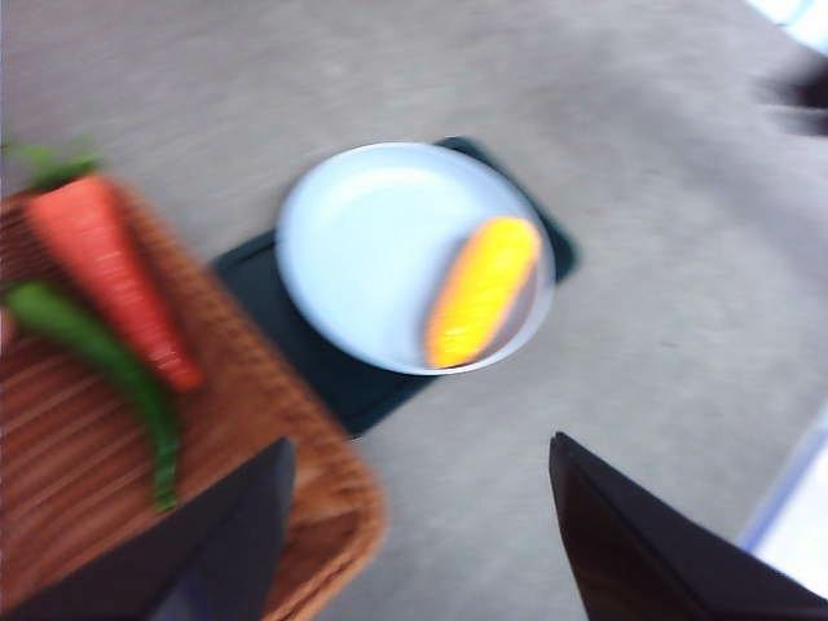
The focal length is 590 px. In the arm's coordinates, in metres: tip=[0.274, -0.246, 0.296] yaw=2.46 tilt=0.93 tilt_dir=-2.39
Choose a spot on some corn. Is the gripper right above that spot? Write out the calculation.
Corn: at (481, 291)
Where the gripper would land: (343, 601)
Gap right in the image ≈ 0.082 m
Gap up in the image ≈ 0.195 m
Image right, in the arm's axes = (cos(yaw), sin(yaw)) = (cos(2.46), sin(2.46)) = (-0.777, 0.630)
Image up, in the arm's axes = (-sin(yaw), cos(yaw)) = (-0.630, -0.777)
Move = gap right × image right + gap up × image up = 0.082 × (-0.777, 0.630) + 0.195 × (-0.630, -0.777) = (-0.187, -0.100) m
Goal = tip + move = (0.274, -0.246) + (-0.187, -0.100) = (0.087, -0.346) m
Length of the move = √((-0.187)² + (-0.100)²) = 0.212 m
Lined up (within 0.02 m)? 0.212 ≥ 0.02, so no
